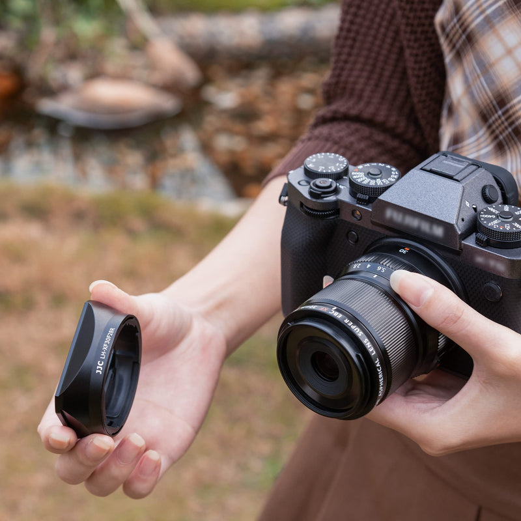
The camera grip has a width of 0.024 m.
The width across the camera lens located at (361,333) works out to 0.062 m.
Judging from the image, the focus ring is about 0.055 m long.
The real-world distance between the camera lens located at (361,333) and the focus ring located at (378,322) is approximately 0.013 m.
